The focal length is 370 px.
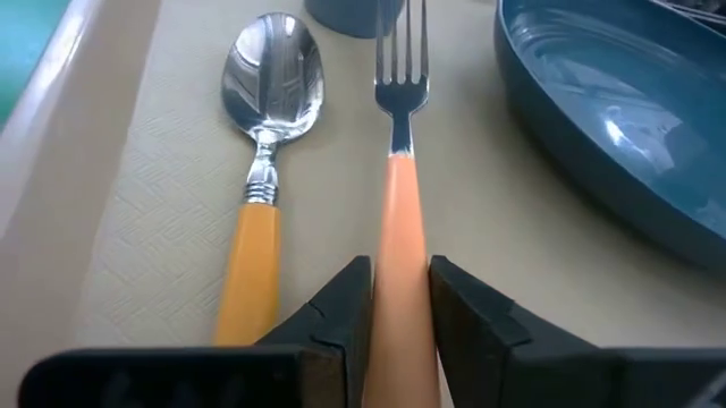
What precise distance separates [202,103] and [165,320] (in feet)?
0.293

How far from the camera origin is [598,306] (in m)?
0.155

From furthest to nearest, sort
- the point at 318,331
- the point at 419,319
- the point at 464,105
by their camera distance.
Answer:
the point at 464,105 → the point at 419,319 → the point at 318,331

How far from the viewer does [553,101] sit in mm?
161

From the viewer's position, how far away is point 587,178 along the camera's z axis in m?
0.164

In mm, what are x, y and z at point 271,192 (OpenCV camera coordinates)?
(-34, -6, 132)

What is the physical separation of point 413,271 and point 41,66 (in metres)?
0.155

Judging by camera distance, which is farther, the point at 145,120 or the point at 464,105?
the point at 464,105

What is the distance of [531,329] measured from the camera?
0.063 metres

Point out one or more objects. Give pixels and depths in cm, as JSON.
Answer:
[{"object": "spoon", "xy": [267, 170], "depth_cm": 13.7}, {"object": "fork", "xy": [399, 102], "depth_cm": 14.8}]

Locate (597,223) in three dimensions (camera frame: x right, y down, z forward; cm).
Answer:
(11.6, 0.8, 18.3)

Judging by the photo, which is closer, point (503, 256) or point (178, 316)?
point (178, 316)

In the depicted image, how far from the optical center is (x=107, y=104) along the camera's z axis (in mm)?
136

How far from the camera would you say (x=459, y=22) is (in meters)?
0.255

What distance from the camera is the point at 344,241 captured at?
0.137 meters

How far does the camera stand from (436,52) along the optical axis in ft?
0.740

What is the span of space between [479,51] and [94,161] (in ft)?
0.729

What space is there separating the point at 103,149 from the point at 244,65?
66 millimetres
